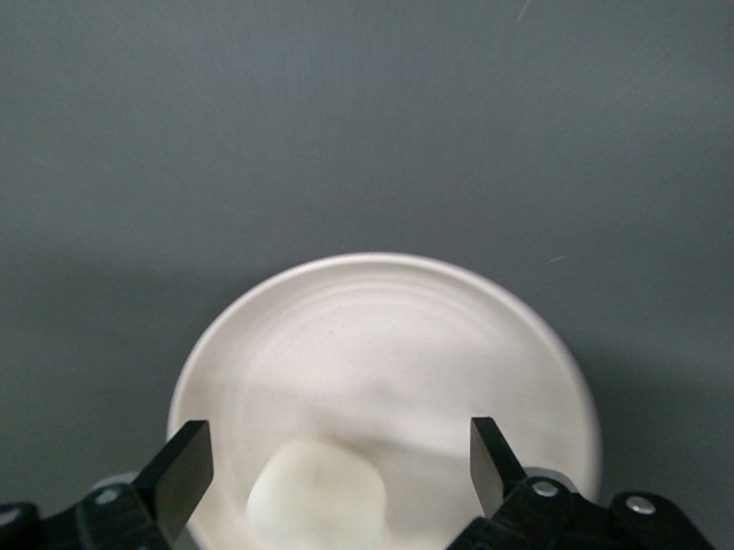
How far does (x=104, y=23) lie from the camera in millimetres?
201

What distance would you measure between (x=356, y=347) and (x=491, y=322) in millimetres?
65

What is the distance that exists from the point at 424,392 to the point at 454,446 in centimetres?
3.1

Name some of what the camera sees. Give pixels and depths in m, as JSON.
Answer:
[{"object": "off-white bun", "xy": [315, 496], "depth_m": 0.217}]

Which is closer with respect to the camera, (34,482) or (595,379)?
(595,379)

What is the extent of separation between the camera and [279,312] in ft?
0.703

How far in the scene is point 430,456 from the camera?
22.1 cm

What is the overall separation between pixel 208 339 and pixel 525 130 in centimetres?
17.4

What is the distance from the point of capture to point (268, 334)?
0.217 metres

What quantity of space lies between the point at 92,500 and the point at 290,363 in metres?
0.118

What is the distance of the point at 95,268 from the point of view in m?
0.223

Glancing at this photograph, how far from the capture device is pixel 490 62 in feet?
0.634

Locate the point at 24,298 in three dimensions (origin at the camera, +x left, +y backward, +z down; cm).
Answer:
(17.9, -22.8, 1.0)

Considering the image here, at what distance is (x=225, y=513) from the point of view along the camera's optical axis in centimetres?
23.0

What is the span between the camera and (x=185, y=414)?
21.1 centimetres

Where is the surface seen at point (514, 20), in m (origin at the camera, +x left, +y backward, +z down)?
(-0.062, -0.190, -0.112)

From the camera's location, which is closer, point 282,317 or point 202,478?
point 202,478

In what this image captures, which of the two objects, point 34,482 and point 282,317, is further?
point 34,482
